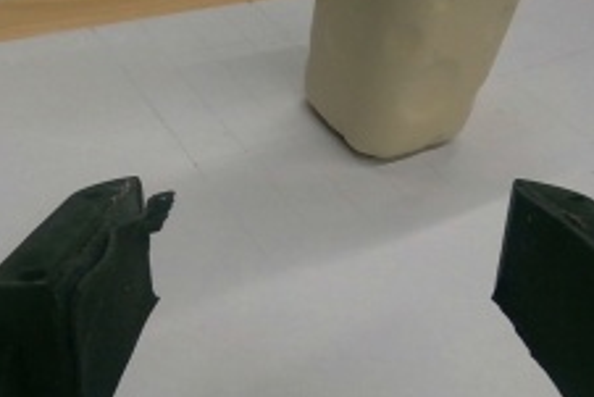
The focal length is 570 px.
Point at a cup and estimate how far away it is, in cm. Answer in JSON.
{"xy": [416, 40], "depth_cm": 26.0}
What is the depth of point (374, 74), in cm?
27.9
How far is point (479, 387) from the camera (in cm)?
23.6
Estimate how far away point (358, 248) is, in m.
0.278
